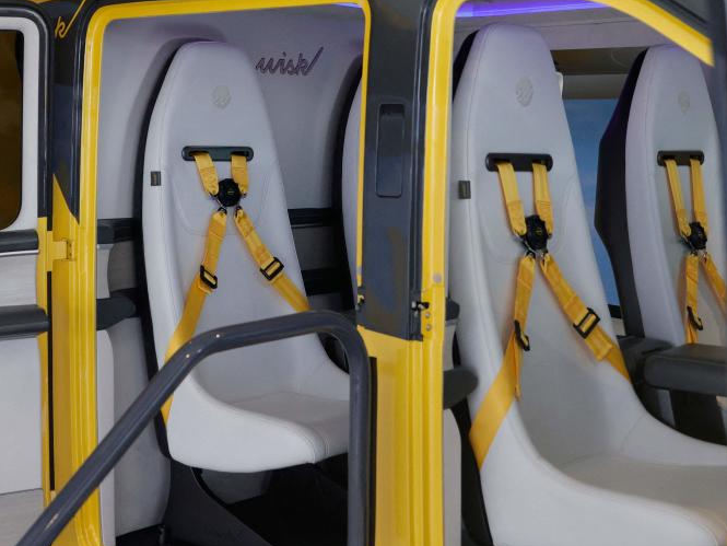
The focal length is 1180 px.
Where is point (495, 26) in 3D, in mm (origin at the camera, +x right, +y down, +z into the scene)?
(285, -532, 2567)

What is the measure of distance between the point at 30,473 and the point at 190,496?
57cm

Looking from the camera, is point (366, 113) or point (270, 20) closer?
point (366, 113)

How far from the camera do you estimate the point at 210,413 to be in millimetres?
2856

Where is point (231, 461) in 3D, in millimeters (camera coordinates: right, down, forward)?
(-319, 454, 2835)

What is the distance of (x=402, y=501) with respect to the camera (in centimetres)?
230

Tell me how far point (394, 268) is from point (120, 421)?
601 millimetres

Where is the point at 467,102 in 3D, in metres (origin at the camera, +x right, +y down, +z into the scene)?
(0.22, -0.36, 2.49)

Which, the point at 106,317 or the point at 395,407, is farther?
the point at 106,317

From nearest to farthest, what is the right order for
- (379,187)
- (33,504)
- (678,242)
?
1. (379,187)
2. (33,504)
3. (678,242)

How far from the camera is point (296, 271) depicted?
3288mm

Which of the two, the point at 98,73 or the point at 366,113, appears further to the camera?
the point at 98,73

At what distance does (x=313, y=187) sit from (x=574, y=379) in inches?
57.6

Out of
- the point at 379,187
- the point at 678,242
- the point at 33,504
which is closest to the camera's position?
the point at 379,187

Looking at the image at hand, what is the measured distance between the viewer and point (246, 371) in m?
3.20

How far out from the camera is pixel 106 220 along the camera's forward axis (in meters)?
3.03

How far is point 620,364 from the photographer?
273 cm

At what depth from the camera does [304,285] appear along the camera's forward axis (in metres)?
3.60

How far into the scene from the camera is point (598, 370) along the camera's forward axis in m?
2.71

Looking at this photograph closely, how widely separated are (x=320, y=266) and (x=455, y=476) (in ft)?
5.22

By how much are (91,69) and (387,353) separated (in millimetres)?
1106

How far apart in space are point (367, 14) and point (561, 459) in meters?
1.04

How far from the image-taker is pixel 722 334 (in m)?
3.54
